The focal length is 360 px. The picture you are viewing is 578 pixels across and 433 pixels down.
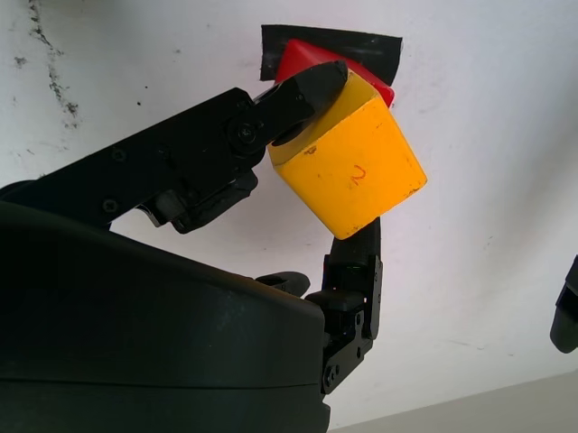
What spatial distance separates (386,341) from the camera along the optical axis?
448 mm

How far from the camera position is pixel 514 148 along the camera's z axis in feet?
0.95

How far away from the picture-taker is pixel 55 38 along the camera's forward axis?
16.7 centimetres

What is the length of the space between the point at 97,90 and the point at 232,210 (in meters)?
0.11

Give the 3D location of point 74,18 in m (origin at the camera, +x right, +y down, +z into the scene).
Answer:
(-0.104, -0.093, 0.164)

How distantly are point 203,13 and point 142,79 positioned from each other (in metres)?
0.05

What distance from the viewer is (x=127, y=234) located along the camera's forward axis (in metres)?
0.24

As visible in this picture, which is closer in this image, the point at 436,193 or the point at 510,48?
the point at 510,48

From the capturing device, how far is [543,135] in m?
0.29

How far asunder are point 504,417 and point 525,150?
0.66m

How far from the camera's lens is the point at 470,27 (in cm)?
21.6

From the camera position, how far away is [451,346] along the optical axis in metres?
0.51

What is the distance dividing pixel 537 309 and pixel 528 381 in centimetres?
31.6

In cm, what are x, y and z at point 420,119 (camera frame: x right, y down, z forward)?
(8.7, -6.9, 24.9)

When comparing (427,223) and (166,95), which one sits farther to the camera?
(427,223)

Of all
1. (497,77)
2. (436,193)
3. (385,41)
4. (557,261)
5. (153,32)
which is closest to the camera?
(153,32)

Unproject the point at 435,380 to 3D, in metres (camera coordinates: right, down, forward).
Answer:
(0.228, 0.267, 0.578)

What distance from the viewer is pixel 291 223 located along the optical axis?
0.920 feet

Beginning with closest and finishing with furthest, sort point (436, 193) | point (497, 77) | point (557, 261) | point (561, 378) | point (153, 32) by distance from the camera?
point (153, 32)
point (497, 77)
point (436, 193)
point (557, 261)
point (561, 378)

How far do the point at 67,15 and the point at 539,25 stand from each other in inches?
10.69

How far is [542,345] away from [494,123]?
53.2 cm

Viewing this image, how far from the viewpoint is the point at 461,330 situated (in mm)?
488

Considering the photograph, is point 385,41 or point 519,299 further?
point 519,299
